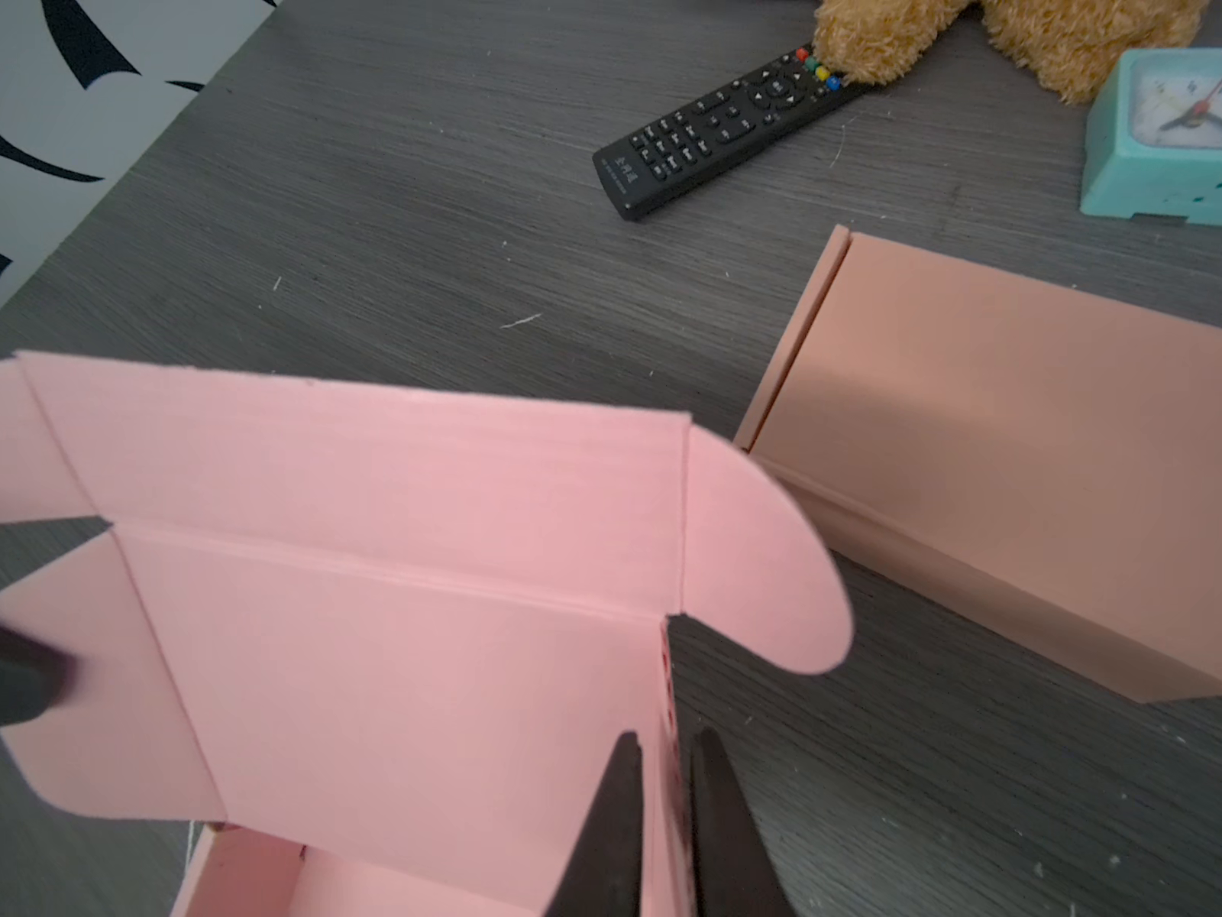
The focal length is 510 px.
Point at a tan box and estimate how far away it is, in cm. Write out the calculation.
Location: (1023, 491)
Opposite edges: (985, 626), (1073, 291)
Apparent size = √((1073 - 985)² + (626 - 291)²) = 346 px
Real size ≈ 11.2 cm
Depth = focal length × real size / apparent size = 510 × 11.2 / 346 = 16.5 cm
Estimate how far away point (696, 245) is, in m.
0.272
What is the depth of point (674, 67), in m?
0.326
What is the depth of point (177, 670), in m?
0.136
